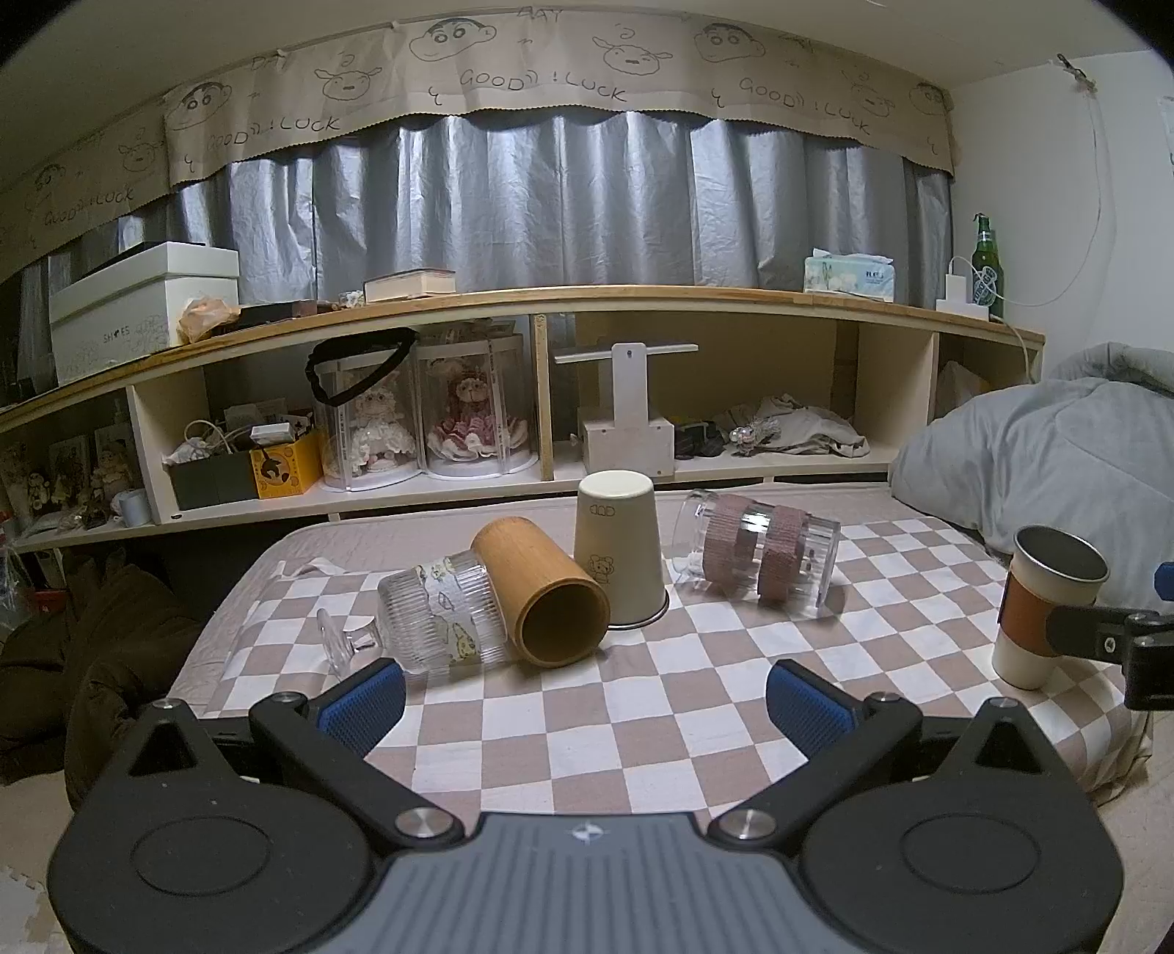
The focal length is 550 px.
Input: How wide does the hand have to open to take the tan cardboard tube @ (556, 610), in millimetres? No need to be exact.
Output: It's about 61mm across.
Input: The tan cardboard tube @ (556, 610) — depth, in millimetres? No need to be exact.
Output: Its depth is about 407mm.
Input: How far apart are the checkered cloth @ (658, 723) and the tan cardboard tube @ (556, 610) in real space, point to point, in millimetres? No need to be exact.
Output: I'd say 122mm.
